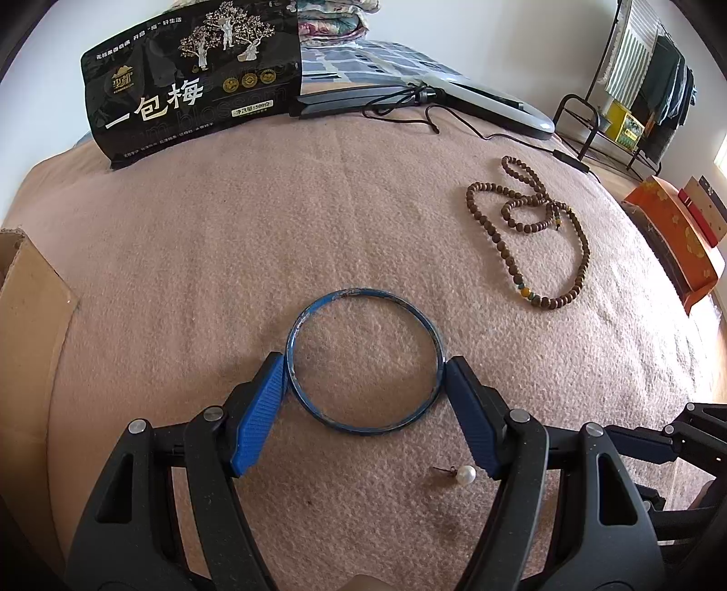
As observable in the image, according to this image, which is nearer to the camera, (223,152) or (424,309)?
(424,309)

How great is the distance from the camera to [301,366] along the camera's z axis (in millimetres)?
114

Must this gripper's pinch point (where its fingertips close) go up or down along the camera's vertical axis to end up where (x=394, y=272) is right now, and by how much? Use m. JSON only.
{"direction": "up", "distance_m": 0.042}

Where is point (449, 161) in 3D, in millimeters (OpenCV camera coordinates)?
(78, -114, 229)

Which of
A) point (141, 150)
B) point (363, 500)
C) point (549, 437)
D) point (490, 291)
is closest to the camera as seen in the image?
point (549, 437)

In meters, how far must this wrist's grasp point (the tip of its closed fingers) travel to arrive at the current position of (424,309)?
0.038

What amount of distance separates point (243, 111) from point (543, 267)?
12.25 inches

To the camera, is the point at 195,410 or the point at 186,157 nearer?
the point at 195,410

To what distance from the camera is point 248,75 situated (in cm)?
20.6

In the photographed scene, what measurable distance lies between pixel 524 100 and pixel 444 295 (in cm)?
203.7

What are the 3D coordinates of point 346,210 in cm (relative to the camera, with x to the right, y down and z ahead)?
(-1.2, -4.8, 17.2)

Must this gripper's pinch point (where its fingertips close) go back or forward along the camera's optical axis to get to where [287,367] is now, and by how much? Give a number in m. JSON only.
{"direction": "back", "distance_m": 0.020}

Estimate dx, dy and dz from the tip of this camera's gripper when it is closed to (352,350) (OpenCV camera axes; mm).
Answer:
(-5, -7, -10)

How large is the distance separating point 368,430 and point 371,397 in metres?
0.015

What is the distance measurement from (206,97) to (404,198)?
0.743ft

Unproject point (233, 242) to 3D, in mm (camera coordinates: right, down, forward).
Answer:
(-75, -25, 148)

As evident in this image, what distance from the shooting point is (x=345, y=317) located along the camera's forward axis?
130mm

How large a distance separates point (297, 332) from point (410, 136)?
0.747ft

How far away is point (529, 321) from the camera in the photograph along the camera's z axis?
0.456ft

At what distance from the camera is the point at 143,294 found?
0.397 ft

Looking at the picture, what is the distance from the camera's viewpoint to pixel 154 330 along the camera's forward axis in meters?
0.111

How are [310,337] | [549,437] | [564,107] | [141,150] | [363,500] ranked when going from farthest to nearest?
[564,107] → [141,150] → [310,337] → [363,500] → [549,437]

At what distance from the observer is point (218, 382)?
0.104 metres

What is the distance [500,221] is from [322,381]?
0.164m

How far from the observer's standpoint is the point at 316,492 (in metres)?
0.084

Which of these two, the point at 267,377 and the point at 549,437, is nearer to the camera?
the point at 549,437

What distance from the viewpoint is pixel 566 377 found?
0.120 meters
